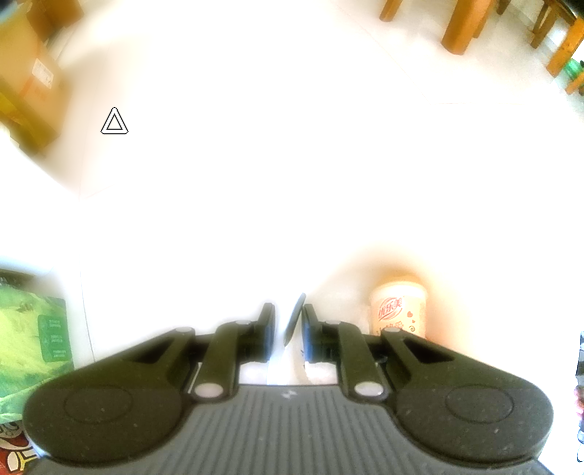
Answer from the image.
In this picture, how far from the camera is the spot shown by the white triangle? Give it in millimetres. ~458 millimetres
